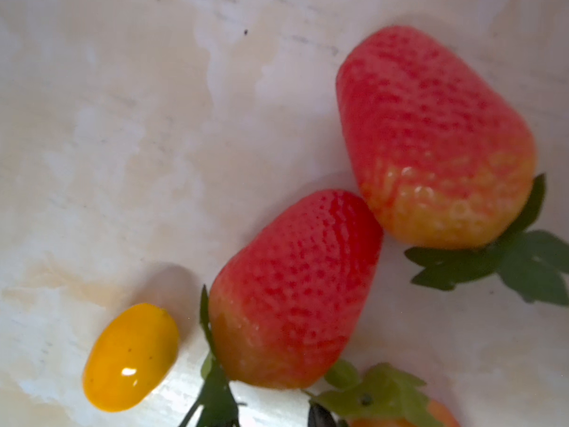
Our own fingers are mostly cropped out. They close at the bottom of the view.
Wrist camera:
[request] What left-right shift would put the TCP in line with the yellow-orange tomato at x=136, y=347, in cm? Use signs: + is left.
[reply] 4.3
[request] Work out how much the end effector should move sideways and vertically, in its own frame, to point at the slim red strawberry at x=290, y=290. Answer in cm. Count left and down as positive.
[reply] (-0.4, -4.0)
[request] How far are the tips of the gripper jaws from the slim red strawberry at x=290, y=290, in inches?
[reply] 1.6
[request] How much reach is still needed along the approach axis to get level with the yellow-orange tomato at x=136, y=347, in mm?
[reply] 12
